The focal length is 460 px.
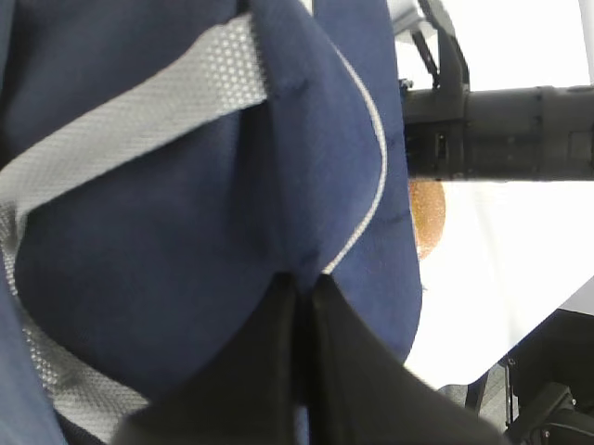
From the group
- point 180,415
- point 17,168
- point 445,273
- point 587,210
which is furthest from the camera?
point 587,210

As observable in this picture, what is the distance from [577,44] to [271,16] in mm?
768

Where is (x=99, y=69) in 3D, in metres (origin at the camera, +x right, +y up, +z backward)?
(-0.047, 0.033, -0.110)

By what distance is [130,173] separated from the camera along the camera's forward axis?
119mm

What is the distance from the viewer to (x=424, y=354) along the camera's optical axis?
491 millimetres

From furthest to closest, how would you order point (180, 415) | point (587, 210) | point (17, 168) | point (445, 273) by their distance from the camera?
point (587, 210) > point (445, 273) > point (17, 168) > point (180, 415)

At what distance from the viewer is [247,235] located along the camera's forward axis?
4.91 inches

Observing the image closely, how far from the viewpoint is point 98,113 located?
0.106 metres

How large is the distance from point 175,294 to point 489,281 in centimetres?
51.1

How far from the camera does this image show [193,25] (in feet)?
0.336

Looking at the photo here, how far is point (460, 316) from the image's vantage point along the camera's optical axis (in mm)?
526

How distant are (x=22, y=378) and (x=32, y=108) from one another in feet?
0.229

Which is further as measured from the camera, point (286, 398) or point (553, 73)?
point (553, 73)

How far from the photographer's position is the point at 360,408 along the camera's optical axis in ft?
0.203

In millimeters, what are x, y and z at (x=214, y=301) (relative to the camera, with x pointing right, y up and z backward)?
(-23, -27, -130)

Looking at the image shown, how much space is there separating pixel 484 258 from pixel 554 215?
0.175 metres

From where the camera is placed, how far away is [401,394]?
67 mm

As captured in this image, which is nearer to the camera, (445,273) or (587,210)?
(445,273)

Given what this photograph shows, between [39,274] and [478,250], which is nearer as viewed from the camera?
[39,274]

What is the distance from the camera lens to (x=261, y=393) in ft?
0.214

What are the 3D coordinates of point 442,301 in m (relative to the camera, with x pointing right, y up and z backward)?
(0.161, -0.104, -0.507)

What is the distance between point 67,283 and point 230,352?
72 millimetres
